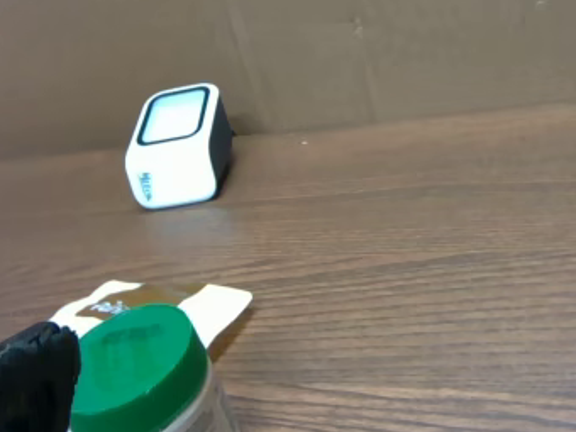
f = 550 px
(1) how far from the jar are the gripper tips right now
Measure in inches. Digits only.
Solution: 7.1
